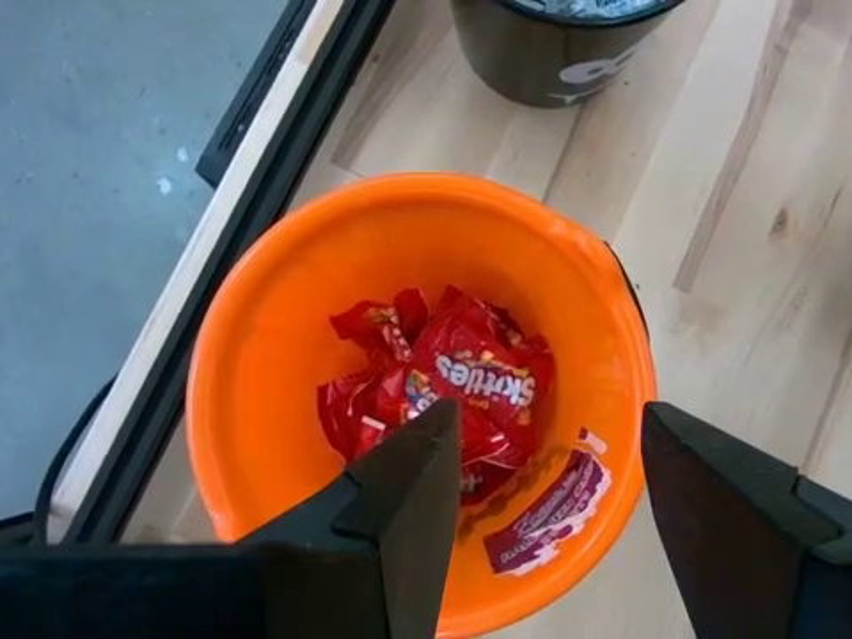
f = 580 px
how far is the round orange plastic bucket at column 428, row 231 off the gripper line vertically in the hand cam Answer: Target offset 1.1 cm up.
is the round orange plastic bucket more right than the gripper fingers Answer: Nope.
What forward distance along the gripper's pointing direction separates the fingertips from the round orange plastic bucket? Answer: 13.7 cm more.
